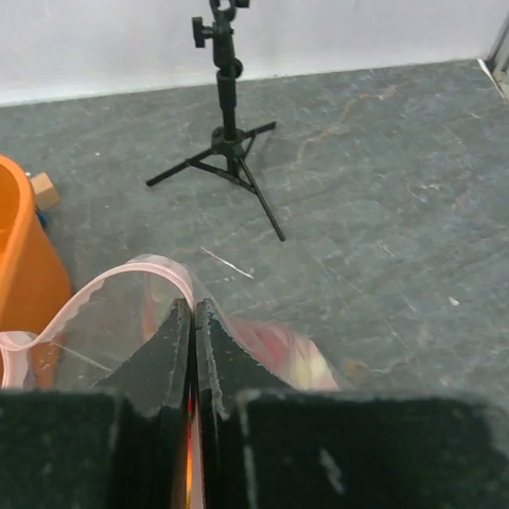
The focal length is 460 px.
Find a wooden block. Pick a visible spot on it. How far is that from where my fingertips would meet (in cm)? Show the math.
Where the fingertips would meet: at (193, 307), depth ≈ 15.0 cm
Wooden block: at (46, 193), depth ≈ 56.4 cm
Ahead = object depth − fingertip depth = 56.4 − 15.0 = 41.4 cm
Right of the fingertips ≈ -18.6 cm
Down from the fingertips ≈ -9.4 cm
Straight-line distance = √(ahead² + right² + down²) = √(41.4² + (-18.6)² + (-9.4)²) = 46.3 cm
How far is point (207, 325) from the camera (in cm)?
11.6
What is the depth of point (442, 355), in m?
0.423
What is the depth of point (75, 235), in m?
0.549
